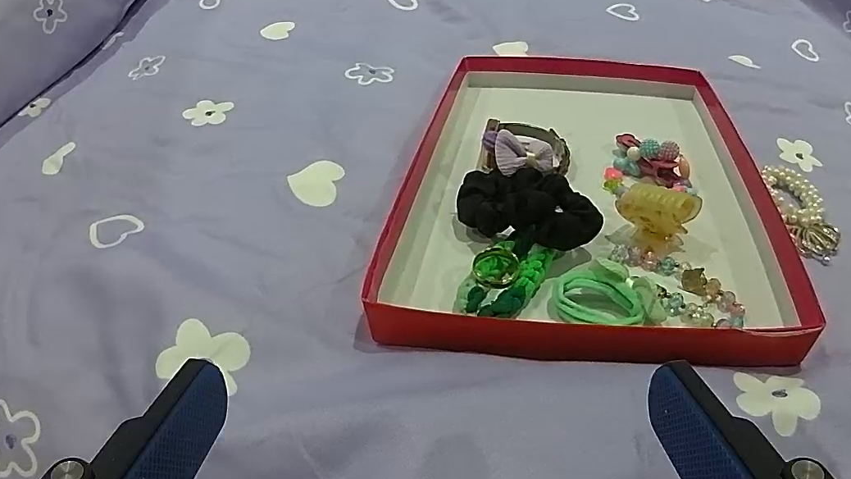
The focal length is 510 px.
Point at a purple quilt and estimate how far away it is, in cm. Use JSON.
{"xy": [143, 8], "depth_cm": 54.9}
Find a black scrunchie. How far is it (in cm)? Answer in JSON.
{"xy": [531, 201], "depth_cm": 25.5}
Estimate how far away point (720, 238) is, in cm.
26.5
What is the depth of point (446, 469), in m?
0.148
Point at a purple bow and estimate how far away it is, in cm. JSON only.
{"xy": [512, 152], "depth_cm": 30.6}
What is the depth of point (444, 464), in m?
0.149
